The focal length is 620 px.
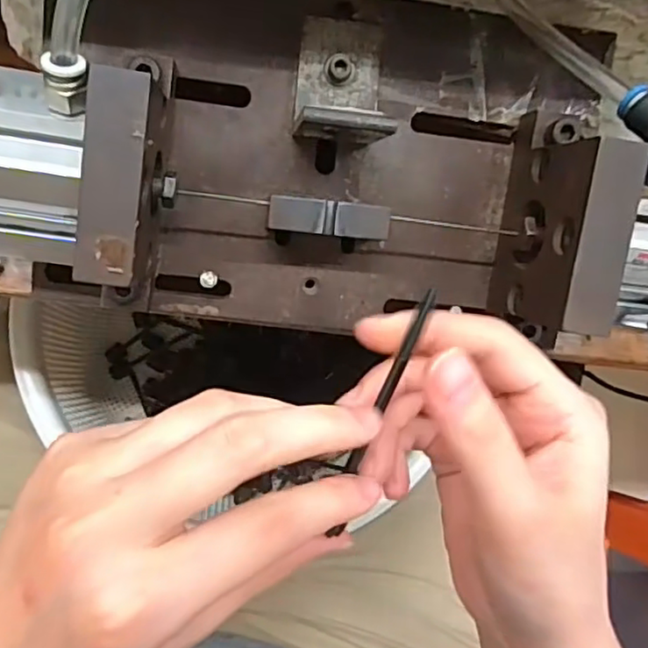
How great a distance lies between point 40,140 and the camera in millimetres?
202

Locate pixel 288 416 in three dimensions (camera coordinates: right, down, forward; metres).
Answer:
(-0.011, 0.026, 0.174)

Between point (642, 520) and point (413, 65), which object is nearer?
point (413, 65)

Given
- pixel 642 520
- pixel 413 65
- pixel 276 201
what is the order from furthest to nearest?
pixel 642 520 → pixel 413 65 → pixel 276 201

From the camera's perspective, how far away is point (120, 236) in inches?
8.03

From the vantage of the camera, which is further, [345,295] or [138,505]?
[345,295]

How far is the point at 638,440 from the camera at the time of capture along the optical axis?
0.926 metres

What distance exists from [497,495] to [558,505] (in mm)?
23

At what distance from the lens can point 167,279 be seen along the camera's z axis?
0.919 feet

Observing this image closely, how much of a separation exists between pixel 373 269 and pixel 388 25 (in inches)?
4.15

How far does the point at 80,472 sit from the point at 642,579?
1.207 m

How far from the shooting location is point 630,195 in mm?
226

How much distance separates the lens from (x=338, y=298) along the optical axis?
0.947 feet

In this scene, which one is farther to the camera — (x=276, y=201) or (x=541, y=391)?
(x=276, y=201)

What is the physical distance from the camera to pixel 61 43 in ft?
0.646

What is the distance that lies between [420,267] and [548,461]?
118 mm

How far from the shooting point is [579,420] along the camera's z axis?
0.671 feet

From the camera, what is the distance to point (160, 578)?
0.148m

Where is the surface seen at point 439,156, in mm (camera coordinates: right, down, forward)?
(52, -76, 285)

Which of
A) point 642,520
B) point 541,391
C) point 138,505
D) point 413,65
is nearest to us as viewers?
point 138,505

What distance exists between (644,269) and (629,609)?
1083 millimetres

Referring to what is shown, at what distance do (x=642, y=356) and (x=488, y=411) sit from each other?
7.72 inches

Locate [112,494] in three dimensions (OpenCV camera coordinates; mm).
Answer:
(-54, 43, 154)
